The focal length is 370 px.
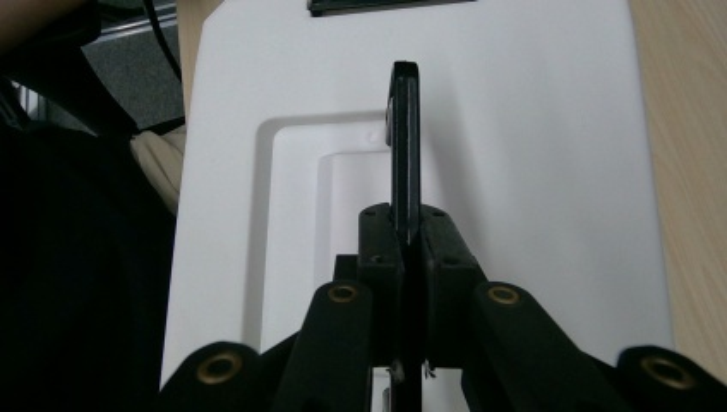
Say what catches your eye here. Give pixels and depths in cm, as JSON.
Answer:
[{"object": "thin black handle", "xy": [405, 129], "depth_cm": 9.2}, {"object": "lid", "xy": [532, 172], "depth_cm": 11.8}]

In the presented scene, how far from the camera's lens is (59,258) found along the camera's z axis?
34.5cm

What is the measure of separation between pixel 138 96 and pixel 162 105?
9.2cm

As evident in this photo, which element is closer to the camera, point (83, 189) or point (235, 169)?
point (235, 169)

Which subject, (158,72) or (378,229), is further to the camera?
(158,72)

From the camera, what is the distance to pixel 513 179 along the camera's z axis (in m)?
0.120

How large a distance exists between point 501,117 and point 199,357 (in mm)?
112

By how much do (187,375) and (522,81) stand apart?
0.123 metres

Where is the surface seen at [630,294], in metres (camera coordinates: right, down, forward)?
(0.072, 0.024, 0.099)

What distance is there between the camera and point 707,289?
297mm

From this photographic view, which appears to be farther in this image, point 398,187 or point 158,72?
point 158,72

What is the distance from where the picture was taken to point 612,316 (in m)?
0.098

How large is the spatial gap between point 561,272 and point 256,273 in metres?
0.101

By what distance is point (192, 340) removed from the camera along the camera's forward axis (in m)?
0.132

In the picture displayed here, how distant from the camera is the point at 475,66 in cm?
12.9

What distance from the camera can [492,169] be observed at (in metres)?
0.124

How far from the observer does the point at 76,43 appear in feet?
1.371

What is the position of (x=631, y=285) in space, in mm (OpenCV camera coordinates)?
(72, 22, 100)
